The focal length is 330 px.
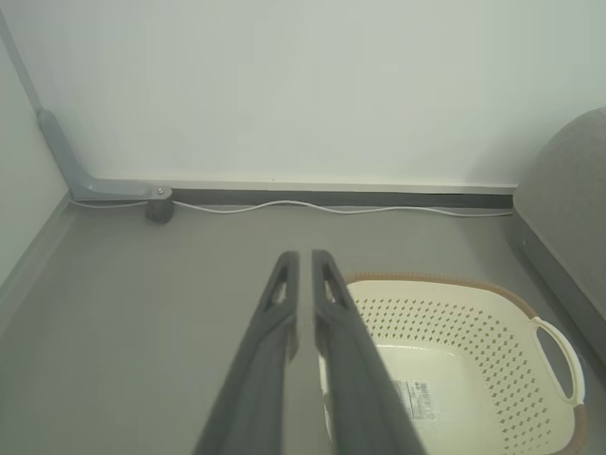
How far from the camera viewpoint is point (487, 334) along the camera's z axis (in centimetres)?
48.8

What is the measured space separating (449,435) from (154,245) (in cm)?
63.0

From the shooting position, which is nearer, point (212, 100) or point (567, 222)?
point (567, 222)

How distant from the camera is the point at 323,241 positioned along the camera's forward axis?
72.8cm

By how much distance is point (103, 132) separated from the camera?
2.230 feet

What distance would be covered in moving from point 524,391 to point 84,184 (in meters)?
0.861

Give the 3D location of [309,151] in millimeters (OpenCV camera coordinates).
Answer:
(17, -166, 726)

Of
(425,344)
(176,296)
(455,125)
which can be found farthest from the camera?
(455,125)

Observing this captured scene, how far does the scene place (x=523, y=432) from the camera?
391 millimetres

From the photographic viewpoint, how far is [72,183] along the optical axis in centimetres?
69.1

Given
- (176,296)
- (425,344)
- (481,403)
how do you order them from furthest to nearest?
(176,296), (425,344), (481,403)

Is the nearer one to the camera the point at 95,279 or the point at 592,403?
the point at 592,403

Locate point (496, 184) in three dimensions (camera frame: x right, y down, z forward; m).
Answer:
(0.486, -0.109, 0.804)

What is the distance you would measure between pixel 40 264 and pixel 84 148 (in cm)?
25.4

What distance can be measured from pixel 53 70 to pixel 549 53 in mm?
912

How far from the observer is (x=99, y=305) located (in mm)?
588

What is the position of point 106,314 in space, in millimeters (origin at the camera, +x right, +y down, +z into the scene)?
(-343, 152, 576)

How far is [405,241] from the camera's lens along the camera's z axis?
29.10 inches

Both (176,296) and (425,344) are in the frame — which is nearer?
(425,344)

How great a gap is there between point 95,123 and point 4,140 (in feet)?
0.548

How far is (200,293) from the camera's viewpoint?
615 millimetres

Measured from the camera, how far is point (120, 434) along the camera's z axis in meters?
0.437

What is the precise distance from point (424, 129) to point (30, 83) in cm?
75.6
